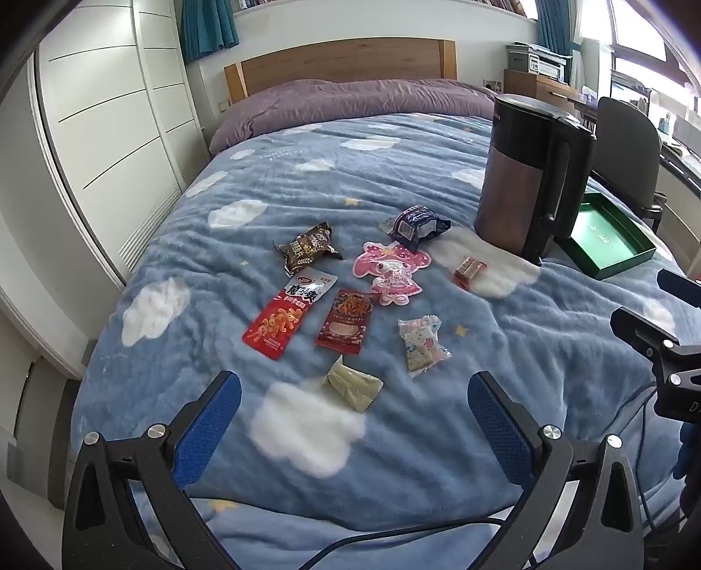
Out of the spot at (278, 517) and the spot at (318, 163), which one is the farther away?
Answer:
the spot at (318, 163)
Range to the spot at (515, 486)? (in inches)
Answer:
7 inches
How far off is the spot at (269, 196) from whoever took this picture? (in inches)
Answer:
22 inches
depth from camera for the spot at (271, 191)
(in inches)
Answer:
23 inches
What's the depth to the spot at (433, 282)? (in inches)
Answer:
13 inches
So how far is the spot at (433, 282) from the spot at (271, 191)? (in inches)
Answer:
17 inches
